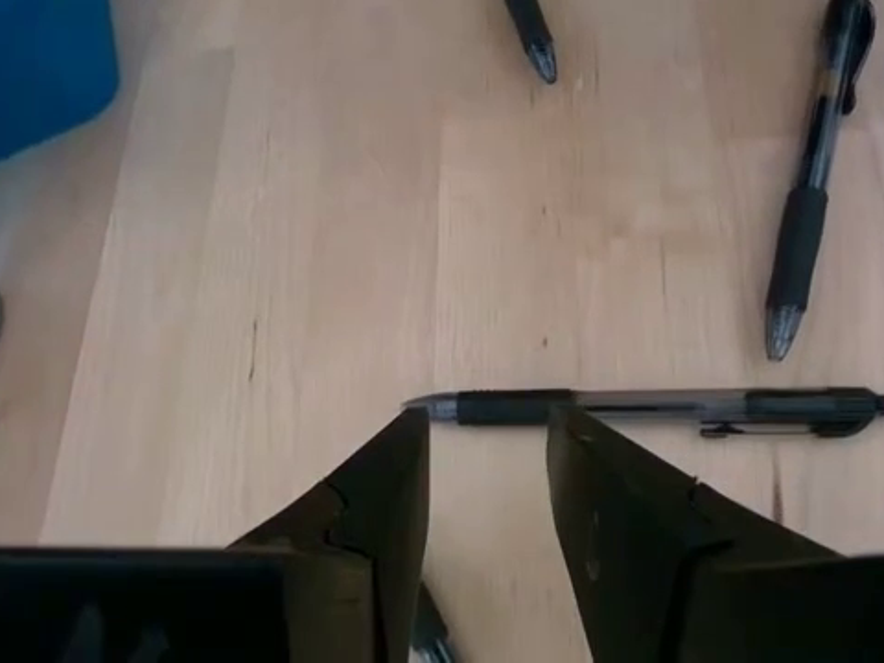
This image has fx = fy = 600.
With depth held fixed, what translation aligns the gripper with the black pen located at (x=846, y=54)? Tell me briefly.
Answer: About 12.7 centimeters right and 7.7 centimeters up.
if the hand moves 20 centimeters straight ahead, does it still fall short of the black pen located at (x=846, y=54)
Answer: no
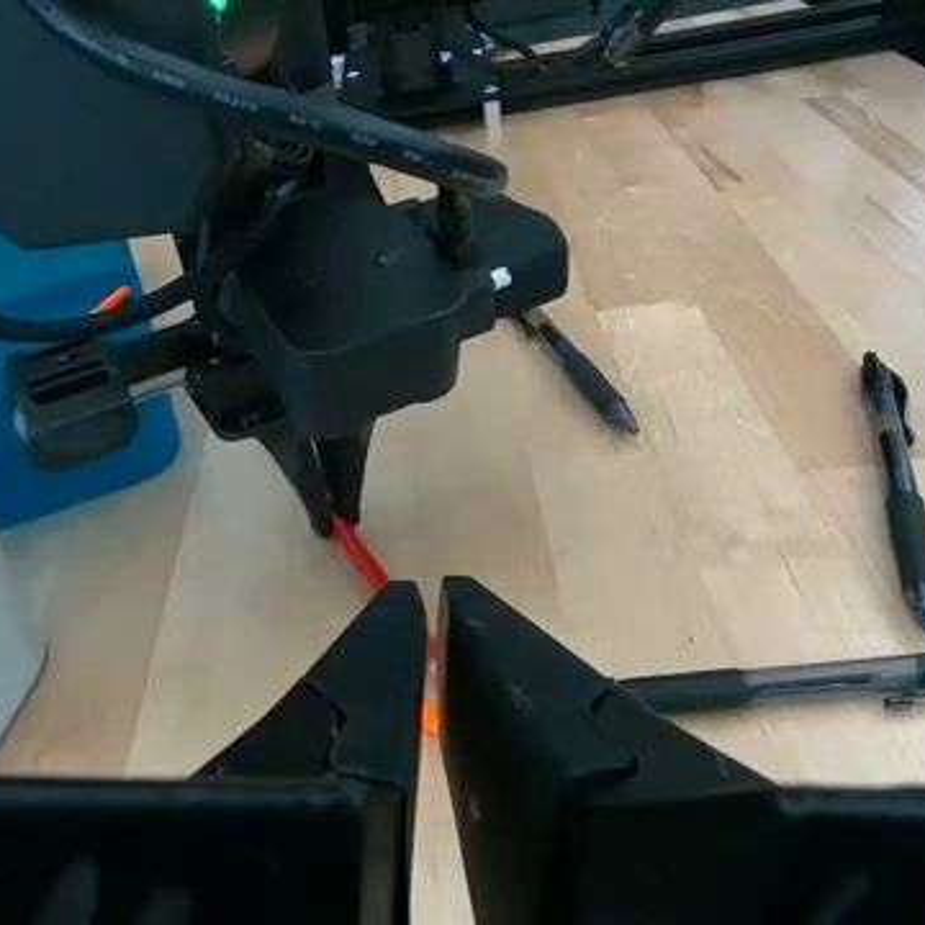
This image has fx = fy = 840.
if the hand moves 9.5 centimeters straight ahead, does it still fall short of the black pen located at (x=880, y=384)
Answer: yes
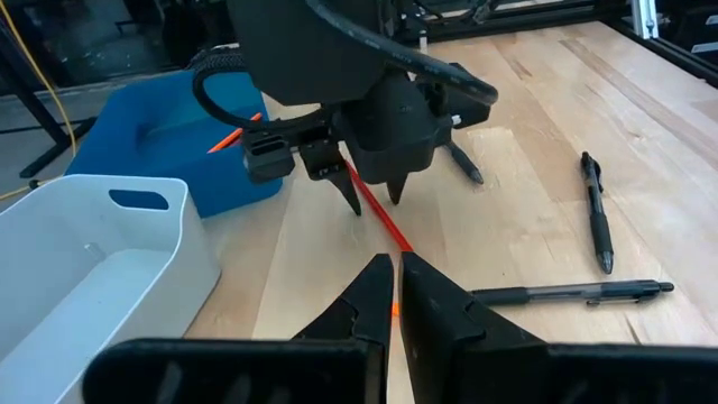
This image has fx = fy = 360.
if the hand moves 33 centimeters straight ahead, does it still fall short of the black pen located at (x=589, y=164)
Answer: no
